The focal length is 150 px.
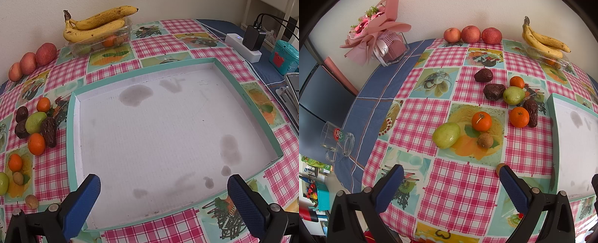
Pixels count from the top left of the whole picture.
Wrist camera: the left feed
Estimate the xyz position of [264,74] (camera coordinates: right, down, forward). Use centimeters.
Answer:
(27.2, -12.0, 27.2)

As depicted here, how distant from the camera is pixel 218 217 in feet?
0.468

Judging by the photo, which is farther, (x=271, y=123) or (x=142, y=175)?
(x=271, y=123)

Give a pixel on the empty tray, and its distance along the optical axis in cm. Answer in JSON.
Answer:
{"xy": [72, 140], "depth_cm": 19.8}

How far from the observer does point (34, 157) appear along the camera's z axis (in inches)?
8.26

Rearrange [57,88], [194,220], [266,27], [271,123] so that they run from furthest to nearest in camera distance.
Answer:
[266,27]
[57,88]
[271,123]
[194,220]

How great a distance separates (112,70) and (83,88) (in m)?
0.079

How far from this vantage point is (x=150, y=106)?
239 mm

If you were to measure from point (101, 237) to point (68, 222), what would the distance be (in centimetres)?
12.6

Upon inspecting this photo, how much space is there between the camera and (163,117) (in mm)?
225

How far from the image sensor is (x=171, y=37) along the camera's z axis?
369 mm

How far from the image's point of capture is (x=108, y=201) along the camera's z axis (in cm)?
16.6

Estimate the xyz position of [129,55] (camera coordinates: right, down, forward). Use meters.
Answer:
(-0.048, -0.149, 0.317)

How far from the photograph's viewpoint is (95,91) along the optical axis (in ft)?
0.839

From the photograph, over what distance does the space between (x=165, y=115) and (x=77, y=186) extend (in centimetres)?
16.0

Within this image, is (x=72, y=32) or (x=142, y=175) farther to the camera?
(x=72, y=32)

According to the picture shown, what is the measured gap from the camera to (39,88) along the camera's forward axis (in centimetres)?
30.6

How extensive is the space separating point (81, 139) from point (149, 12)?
1.495 ft
